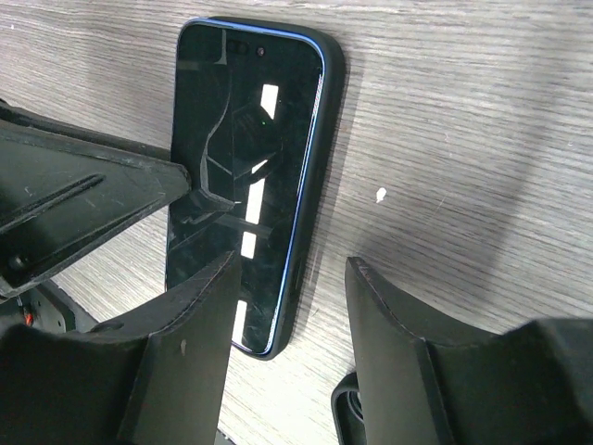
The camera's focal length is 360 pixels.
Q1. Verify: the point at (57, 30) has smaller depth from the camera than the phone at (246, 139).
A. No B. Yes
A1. A.

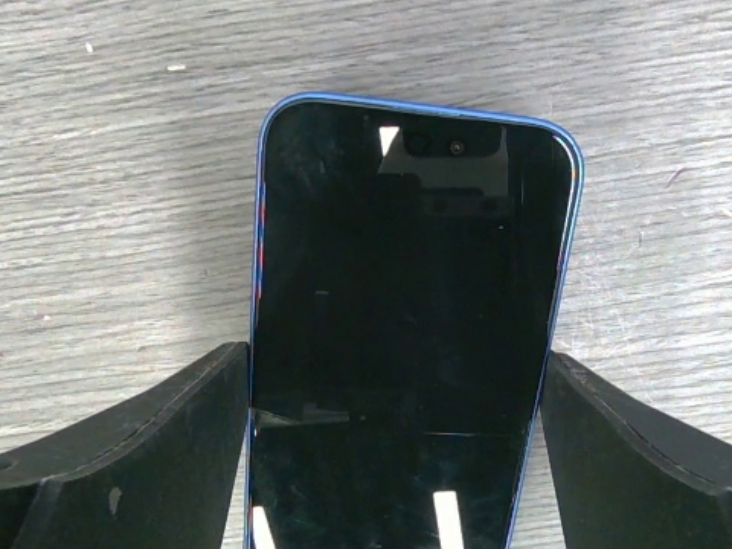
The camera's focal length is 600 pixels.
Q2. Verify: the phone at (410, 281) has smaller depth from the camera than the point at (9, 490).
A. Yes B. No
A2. B.

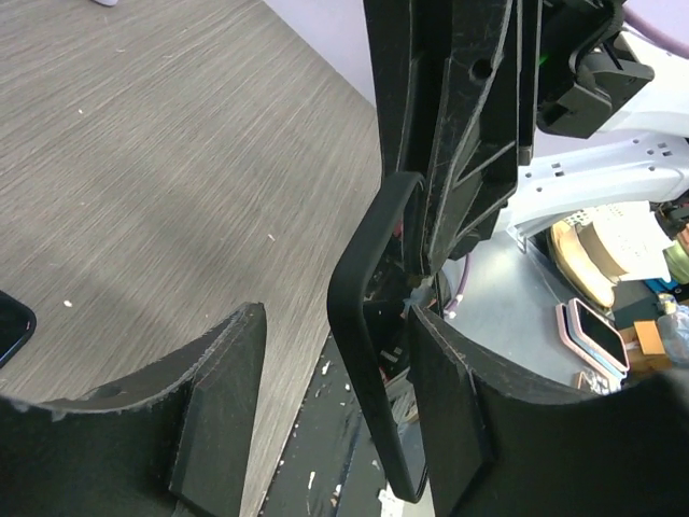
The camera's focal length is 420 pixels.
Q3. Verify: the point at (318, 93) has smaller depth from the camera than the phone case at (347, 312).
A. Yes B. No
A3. B.

